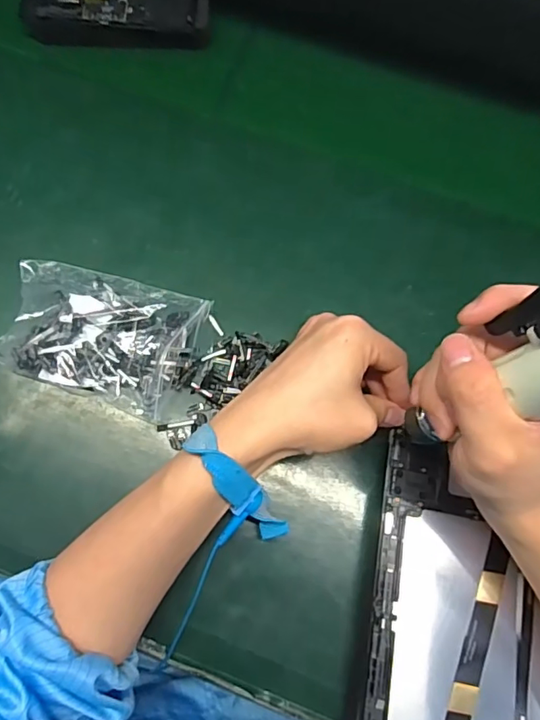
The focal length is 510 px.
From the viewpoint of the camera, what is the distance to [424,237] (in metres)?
0.421

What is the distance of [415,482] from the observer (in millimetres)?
339

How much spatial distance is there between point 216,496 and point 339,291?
7.40 inches

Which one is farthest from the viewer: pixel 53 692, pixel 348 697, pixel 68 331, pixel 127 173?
pixel 127 173

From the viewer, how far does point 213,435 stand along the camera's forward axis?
29.1 cm

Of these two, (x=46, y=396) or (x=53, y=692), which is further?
(x=46, y=396)

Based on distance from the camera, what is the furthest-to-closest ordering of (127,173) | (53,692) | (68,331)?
(127,173) → (68,331) → (53,692)

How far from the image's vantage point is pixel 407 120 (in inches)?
17.73

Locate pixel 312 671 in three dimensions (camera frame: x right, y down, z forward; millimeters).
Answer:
(26, 196, 326)

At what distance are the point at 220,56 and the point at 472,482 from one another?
16.13 inches

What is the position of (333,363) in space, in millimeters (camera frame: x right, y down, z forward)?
(35, 2, 295)

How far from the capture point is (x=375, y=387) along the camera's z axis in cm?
34.8

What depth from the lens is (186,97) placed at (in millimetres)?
435

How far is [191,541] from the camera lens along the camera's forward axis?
297mm

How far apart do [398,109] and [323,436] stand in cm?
31.5

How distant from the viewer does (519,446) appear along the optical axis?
0.769 feet

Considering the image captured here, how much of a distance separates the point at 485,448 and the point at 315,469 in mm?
145

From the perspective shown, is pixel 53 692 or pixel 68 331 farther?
pixel 68 331

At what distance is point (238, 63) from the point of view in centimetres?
45.4

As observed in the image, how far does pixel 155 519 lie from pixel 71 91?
36.6 centimetres

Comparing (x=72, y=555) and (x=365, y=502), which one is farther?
(x=365, y=502)

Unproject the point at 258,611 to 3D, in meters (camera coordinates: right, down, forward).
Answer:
(-0.009, 0.161, 0.330)

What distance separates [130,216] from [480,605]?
14.29 inches
